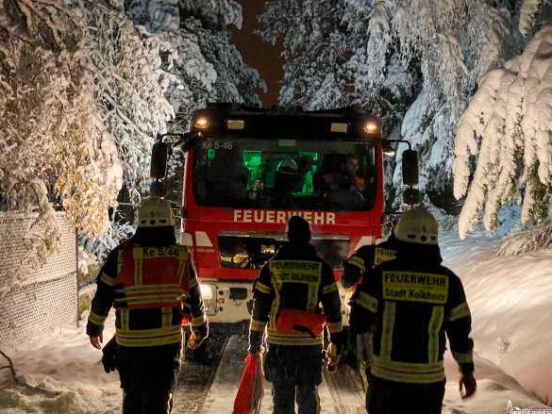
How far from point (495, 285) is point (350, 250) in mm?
3470

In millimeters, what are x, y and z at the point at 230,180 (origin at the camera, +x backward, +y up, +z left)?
(-6922, 315, 540)

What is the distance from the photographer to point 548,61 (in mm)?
6017

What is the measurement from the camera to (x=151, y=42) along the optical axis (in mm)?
9866

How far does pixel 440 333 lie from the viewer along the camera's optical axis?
3.26 meters

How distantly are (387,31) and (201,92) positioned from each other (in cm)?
894

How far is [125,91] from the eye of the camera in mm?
9400

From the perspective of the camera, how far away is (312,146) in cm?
698

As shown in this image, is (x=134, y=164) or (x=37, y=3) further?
(x=134, y=164)

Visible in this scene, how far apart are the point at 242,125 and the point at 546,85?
3.34m

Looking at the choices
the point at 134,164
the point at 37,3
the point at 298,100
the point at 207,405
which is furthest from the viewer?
the point at 298,100

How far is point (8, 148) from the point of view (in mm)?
6488

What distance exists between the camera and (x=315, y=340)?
4.12m

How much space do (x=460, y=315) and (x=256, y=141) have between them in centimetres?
421

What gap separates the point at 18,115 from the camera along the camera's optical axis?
653 cm

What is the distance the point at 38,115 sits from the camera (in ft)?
21.6

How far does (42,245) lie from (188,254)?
363 cm

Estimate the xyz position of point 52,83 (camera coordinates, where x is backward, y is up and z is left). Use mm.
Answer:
(-6464, 1375, 2488)

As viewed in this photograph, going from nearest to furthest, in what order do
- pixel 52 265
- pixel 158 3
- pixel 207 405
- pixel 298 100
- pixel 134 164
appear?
pixel 207 405 → pixel 52 265 → pixel 134 164 → pixel 158 3 → pixel 298 100

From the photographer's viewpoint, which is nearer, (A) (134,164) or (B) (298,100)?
(A) (134,164)

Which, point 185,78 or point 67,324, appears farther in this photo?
point 185,78

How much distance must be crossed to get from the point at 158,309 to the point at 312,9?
21.8 metres

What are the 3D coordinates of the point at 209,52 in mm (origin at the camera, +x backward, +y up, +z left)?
(-20376, 5422, 2315)
